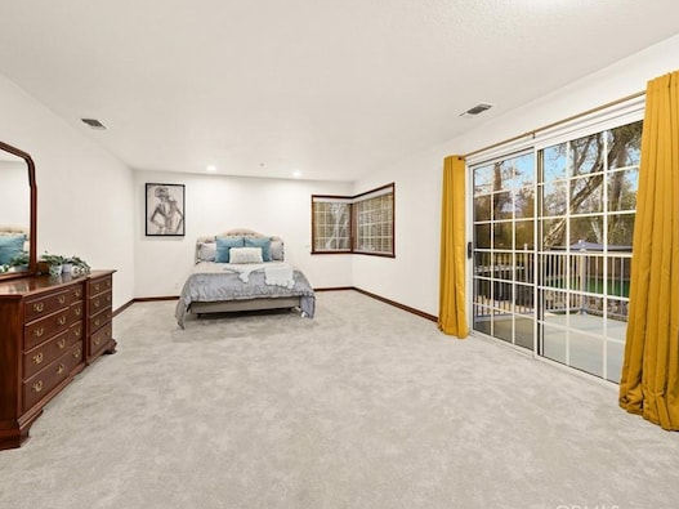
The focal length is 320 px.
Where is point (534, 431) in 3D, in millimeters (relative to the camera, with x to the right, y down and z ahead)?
(1167, 1060, 1981)

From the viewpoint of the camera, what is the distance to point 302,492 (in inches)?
58.1

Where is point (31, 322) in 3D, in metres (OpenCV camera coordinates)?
(-1.90, 0.42, 1.92)

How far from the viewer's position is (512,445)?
6.03 ft

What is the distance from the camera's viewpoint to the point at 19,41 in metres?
2.00

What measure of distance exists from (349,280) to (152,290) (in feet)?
13.1

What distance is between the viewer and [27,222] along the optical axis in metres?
2.64

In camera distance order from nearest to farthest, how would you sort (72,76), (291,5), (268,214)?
1. (291,5)
2. (72,76)
3. (268,214)

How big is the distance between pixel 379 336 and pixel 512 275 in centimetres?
161

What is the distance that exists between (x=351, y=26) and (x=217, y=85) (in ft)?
4.29

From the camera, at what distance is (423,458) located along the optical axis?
1.72 metres

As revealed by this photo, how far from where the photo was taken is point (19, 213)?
2540 millimetres

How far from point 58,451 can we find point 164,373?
1022mm

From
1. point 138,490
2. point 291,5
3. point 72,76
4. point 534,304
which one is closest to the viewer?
point 138,490

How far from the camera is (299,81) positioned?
2.59 m

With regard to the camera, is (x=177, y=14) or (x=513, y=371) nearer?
(x=177, y=14)

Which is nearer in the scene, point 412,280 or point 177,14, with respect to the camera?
point 177,14

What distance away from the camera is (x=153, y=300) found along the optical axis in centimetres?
581

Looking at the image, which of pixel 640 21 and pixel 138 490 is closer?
pixel 138 490

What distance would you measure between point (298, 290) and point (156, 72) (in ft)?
9.86

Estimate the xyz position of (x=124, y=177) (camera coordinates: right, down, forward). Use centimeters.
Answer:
(-360, -129, 521)

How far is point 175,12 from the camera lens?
1.76m

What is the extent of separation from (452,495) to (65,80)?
3.82 m
